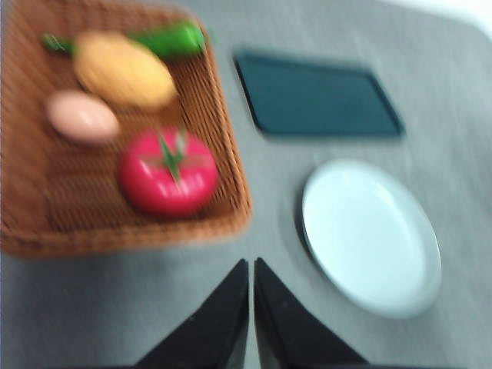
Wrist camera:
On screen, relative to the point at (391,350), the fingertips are higher.
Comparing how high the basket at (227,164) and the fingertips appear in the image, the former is higher.
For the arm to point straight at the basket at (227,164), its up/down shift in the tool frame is 1.0 inches down.
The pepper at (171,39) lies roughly 12.8 inches from the fingertips.
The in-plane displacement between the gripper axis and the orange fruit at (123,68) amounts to 4.8 inches to the left and 2.3 inches up.
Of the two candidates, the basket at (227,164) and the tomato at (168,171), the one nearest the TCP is the tomato.
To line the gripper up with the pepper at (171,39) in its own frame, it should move 3.4 inches to the left and 3.4 inches up.
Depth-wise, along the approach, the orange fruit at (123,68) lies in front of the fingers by 9.5 inches.
